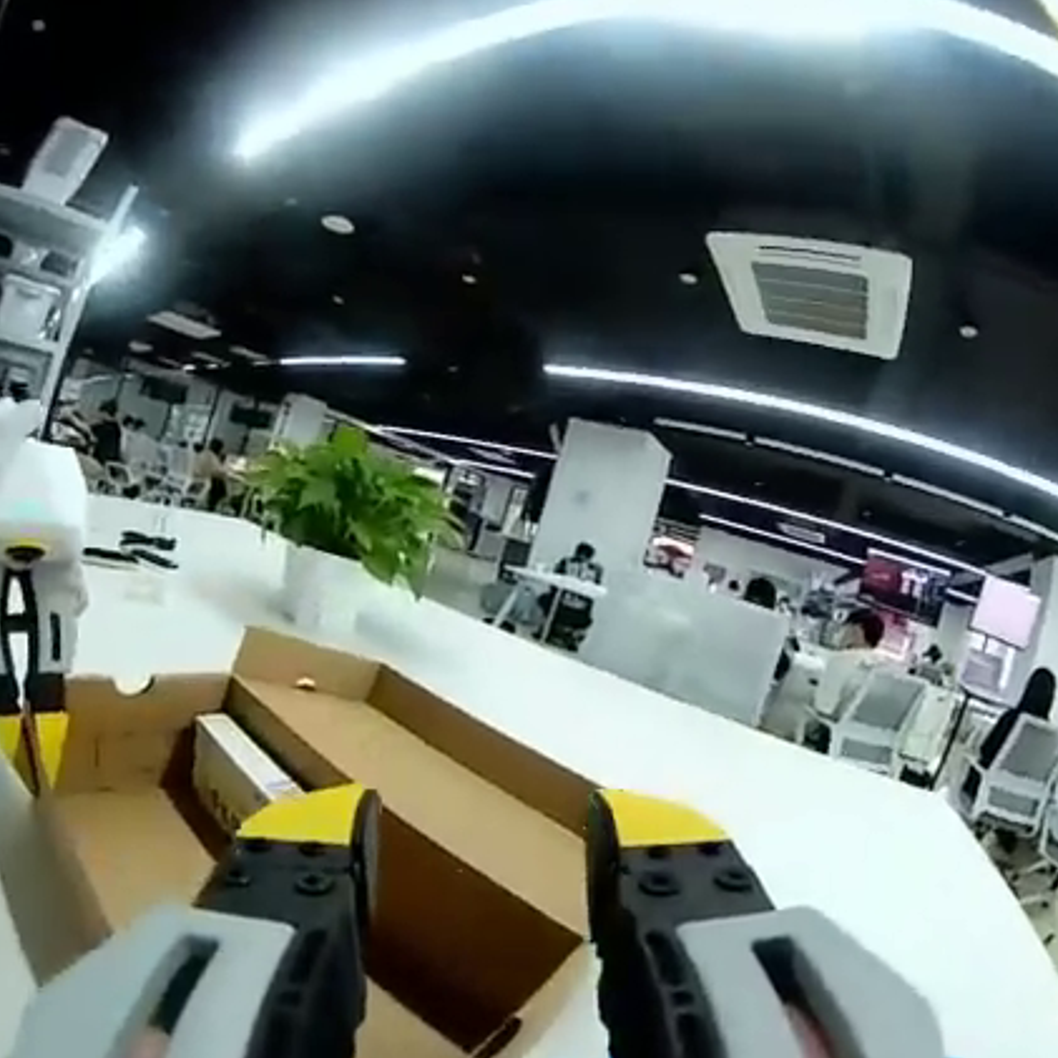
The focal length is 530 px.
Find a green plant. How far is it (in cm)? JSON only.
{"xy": [340, 498], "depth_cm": 78.8}
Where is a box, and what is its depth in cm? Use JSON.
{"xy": [476, 948], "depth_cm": 20.4}
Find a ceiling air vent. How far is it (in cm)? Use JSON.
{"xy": [828, 295], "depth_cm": 182.2}
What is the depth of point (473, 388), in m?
4.727
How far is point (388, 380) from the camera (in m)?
4.738
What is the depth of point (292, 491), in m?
0.799
